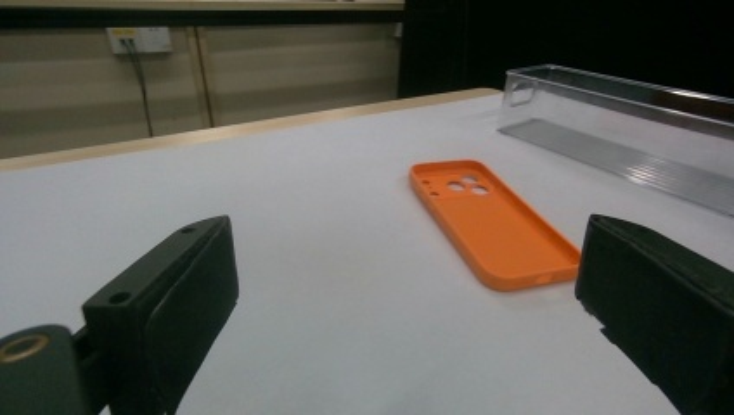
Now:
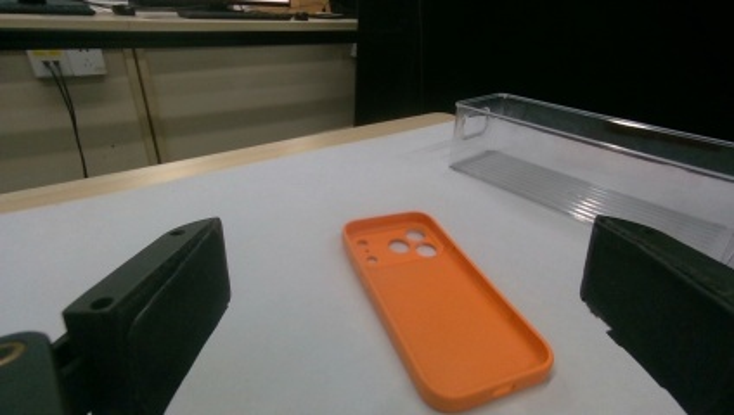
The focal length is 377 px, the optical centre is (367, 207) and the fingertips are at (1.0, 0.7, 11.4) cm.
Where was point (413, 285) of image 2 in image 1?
[469, 212]
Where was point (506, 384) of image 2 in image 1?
[547, 274]
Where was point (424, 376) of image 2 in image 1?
[482, 262]
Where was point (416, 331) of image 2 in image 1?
[473, 241]
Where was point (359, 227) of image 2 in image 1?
[424, 169]
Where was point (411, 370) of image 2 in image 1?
[470, 261]
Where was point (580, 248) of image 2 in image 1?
[620, 198]
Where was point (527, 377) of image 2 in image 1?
[564, 271]
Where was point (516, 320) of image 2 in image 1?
[556, 238]
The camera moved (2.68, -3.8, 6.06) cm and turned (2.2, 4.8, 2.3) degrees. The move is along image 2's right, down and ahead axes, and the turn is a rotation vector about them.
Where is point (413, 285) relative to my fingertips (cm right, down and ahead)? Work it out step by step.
Match in image 1: (469, 212)
Lens distortion: small
With the camera's turn undone = (469, 212) rotated by (-2.2, -4.8, -2.3) degrees = (436, 223)
Disparity in y = 223 - 285 = -62 px
Pixels from centre = 223 - 207 = 16 px
Depth = (focal length · move down - pixels from centre · move ahead) / disparity = (377 · (-3.8) - 16 · 6.06) / (-62) = (-1432.6 - 96.96) / (-62) = -1529.56 / (-62) = 24.7 cm
Right of the camera = (x - centre x) · depth / focal length = (413 - 367) · 24.7 / 377 = 3.0 cm
Down from the camera = (y - centre y) · depth / focal length = (285 - 207) · 24.7 / 377 = 5.1 cm
From the fingertips = (right, down, depth) - fingertips = (3.0, 5.1, 24.7) - (1.0, 0.7, 11.4) = (2.0, 4.4, 13.3) cm
Between the fingers? no
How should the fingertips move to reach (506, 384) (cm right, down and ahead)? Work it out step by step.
Match in image 1: (547, 274)
Lens distortion: small
With the camera's turn undone = (547, 274) rotated by (-2.2, -4.8, -2.3) degrees = (513, 280)
Disparity in y = 280 - 384 = -104 px
Pixels from centre = 280 - 207 = 73 px
Depth = (focal length · move down - pixels from centre · move ahead) / disparity = (377 · (-3.8) - 73 · 6.06) / (-104) = (-1432.6 - 442.38) / (-104) = -1874.98 / (-104) = 18.0 cm
Right of the camera = (x - centre x) · depth / focal length = (506 - 367) · 18.0 / 377 = 6.6 cm
Down from the camera = (y - centre y) · depth / focal length = (384 - 207) · 18.0 / 377 = 8.5 cm
From the fingertips = (right, down, depth) - fingertips = (6.6, 8.5, 18.0) - (1.0, 0.7, 11.4) = (5.6, 7.8, 6.6) cm
Between the fingers? no
